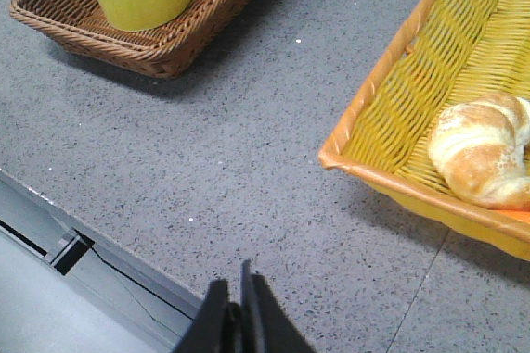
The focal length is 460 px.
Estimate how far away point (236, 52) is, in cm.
50.2
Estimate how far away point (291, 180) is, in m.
0.386
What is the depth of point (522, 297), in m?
0.296
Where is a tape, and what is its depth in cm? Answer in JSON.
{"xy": [136, 4], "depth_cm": 50.9}
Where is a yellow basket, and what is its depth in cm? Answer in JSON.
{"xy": [460, 48], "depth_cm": 41.2}
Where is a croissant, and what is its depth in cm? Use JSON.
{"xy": [479, 138], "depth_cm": 30.3}
